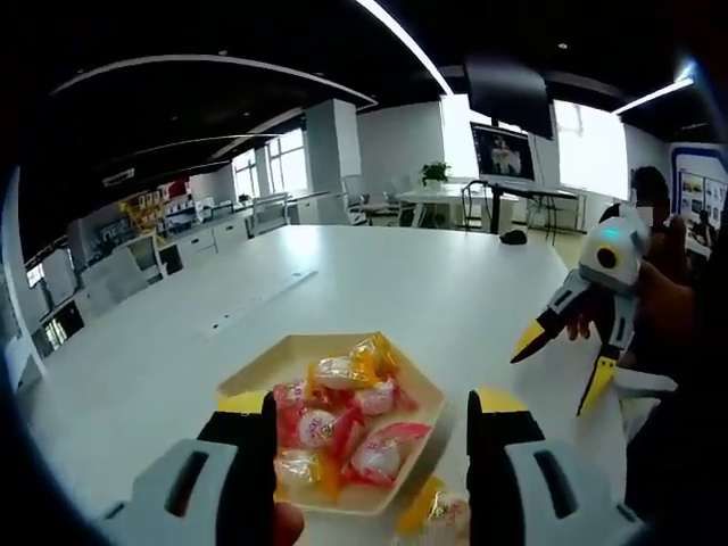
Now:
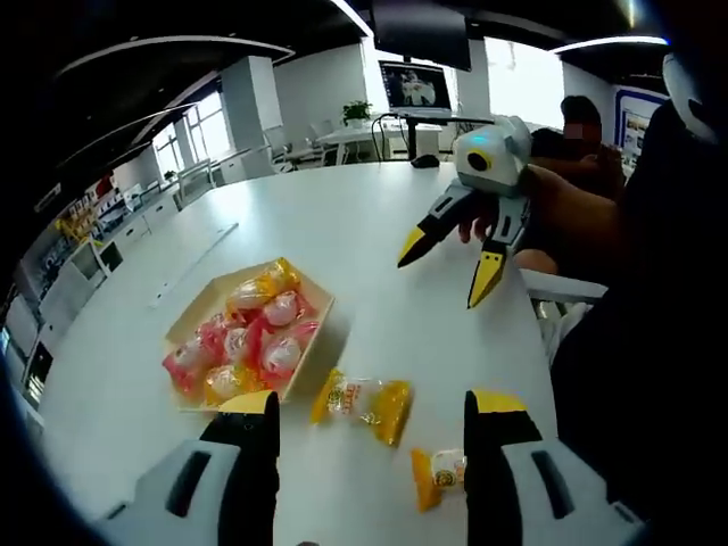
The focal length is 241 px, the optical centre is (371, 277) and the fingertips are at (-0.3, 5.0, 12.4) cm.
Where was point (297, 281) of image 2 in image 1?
[396, 365]
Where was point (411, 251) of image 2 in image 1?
[526, 348]
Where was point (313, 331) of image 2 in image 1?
[421, 438]
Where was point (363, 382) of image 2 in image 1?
[466, 496]
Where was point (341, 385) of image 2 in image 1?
[444, 498]
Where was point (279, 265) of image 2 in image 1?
[376, 341]
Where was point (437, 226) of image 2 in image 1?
[553, 322]
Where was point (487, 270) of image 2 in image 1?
[601, 377]
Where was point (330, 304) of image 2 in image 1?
[442, 406]
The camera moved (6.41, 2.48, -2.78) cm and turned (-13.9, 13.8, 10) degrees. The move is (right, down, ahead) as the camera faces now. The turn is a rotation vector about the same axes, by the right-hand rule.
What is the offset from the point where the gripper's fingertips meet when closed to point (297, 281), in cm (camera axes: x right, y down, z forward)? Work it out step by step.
Same point in image 1: (396, 365)
Lens distortion: too large to triangulate
Depth ~ 26.5 cm
Right of the camera ~ -8.5 cm
Down from the camera ~ 0.5 cm
From the fingertips = (right, down, depth) - fingertips = (-8.5, 0.5, 26.5) - (-0.3, 5.0, 12.4) = (-8.2, -4.5, 14.1) cm
Between the fingers? no
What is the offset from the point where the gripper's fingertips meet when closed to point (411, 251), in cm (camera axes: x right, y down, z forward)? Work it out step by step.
Same point in image 1: (526, 348)
Lens distortion: too large to triangulate
Depth ~ 27.0 cm
Right of the camera = (x - centre x) * depth / focal length = (411 - 371) * 27.0 / 241 = 4.5 cm
Down from the camera = (y - centre y) * depth / focal length = (251 - 277) * 27.0 / 241 = -2.9 cm
From the fingertips = (right, down, depth) - fingertips = (4.5, -2.9, 27.0) - (-0.3, 5.0, 12.4) = (4.8, -7.9, 14.6) cm
Between the fingers? no
